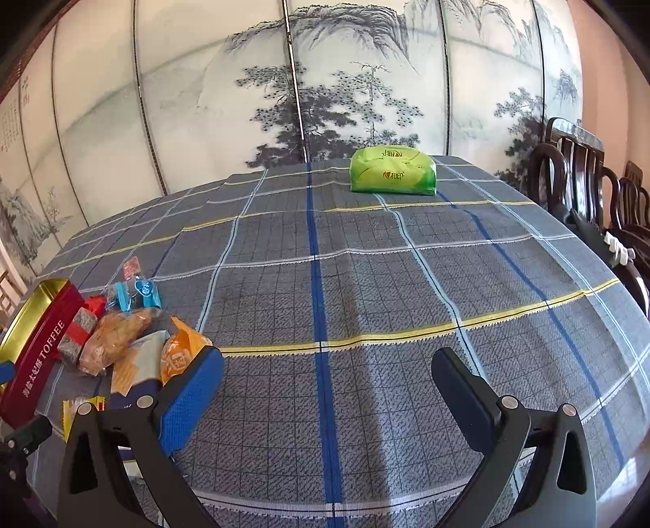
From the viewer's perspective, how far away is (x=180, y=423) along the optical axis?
0.061 meters

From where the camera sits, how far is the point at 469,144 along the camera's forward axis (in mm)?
726

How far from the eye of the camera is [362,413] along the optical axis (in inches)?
4.90

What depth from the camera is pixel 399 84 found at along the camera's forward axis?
1.945 feet

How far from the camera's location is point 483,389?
0.215 feet

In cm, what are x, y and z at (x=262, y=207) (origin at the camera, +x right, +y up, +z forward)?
(-9.9, 9.1, 38.1)

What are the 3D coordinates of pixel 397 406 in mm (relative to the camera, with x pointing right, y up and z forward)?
(43, -83, 125)

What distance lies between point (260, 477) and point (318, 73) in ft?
2.602

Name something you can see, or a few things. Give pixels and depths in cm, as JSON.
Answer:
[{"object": "green tissue pack", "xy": [392, 171], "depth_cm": 34.9}, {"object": "painted folding screen", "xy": [325, 81], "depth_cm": 56.9}]

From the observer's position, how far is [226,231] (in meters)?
0.328

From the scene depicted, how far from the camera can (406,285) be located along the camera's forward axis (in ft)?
0.680

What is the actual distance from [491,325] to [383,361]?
0.307ft

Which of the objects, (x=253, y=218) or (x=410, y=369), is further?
(x=253, y=218)

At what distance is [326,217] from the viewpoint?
32.2 centimetres

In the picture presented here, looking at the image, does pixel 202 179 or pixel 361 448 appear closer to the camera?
pixel 361 448

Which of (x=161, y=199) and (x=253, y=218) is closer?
(x=253, y=218)

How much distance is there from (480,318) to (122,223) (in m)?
0.730

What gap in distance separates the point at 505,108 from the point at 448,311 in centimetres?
96.5
